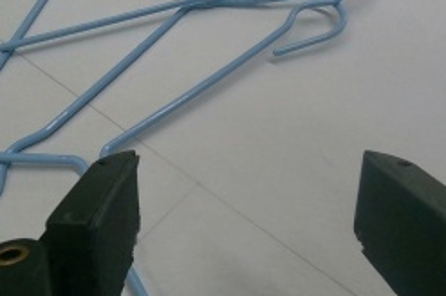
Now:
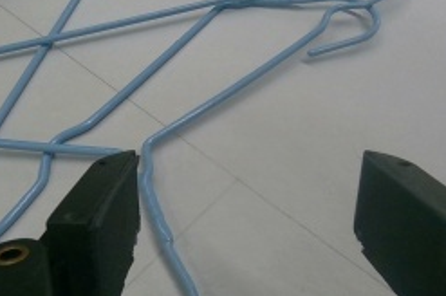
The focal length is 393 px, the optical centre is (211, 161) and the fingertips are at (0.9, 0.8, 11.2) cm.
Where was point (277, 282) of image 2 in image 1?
[236, 290]
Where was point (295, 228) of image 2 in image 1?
[257, 233]
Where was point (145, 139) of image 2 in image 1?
[103, 145]
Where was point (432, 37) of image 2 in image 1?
[400, 32]
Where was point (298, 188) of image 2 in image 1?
[262, 192]
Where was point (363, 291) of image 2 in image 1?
out of view
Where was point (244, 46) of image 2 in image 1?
[209, 46]
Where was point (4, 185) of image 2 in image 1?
out of view
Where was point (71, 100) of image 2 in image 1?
[30, 107]
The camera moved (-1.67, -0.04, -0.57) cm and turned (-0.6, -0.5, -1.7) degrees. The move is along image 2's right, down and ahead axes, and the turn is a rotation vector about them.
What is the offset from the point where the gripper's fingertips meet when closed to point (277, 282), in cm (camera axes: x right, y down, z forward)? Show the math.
In image 1: (236, 290)
Lens distortion: small
Without the rotation = (236, 290) rotated by (0.6, 0.5, 1.7) degrees = (236, 286)
Parallax in x = 236 − 277 = -41 px
Pixels from centre = 236 − 211 = 25 px
Depth = (focal length × move right − pixels from centre × move ahead) ÷ parallax = (393 × (-1.67) − 25 × (-0.57)) ÷ (-41) = (-656.31 − (-14.25)) ÷ (-41) = -642.06 ÷ (-41) = 15.7 cm
Right of the camera = (x − centre x) × depth ÷ focal length = (277 − 211) × 15.7 ÷ 393 = 2.6 cm
Down from the camera = (y − centre y) × depth ÷ focal length = (282 − 161) × 15.7 ÷ 393 = 4.8 cm
From the fingertips = (right, down, depth) − fingertips = (2.6, 4.8, 15.7) − (0.9, 0.8, 11.2) = (1.7, 4.0, 4.5) cm
Is that point where the fingertips would close? no
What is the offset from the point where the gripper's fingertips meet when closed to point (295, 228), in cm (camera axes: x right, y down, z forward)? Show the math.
In image 1: (257, 233)
Lens distortion: small
Without the rotation = (257, 233) rotated by (0.6, 0.5, 1.7) degrees = (258, 230)
Parallax in x = 258 − 295 = -37 px
Pixels from centre = 258 − 211 = 47 px
Depth = (focal length × move right − pixels from centre × move ahead) ÷ parallax = (393 × (-1.67) − 47 × (-0.57)) ÷ (-37) = (-656.31 − (-26.79)) ÷ (-37) = -629.52 ÷ (-37) = 17.0 cm
Right of the camera = (x − centre x) × depth ÷ focal length = (295 − 211) × 17.0 ÷ 393 = 3.6 cm
Down from the camera = (y − centre y) × depth ÷ focal length = (228 − 161) × 17.0 ÷ 393 = 2.9 cm
From the fingertips = (right, down, depth) − fingertips = (3.6, 2.9, 17.0) − (0.9, 0.8, 11.2) = (2.7, 2.1, 5.8) cm
Is that point where the fingertips would close? no
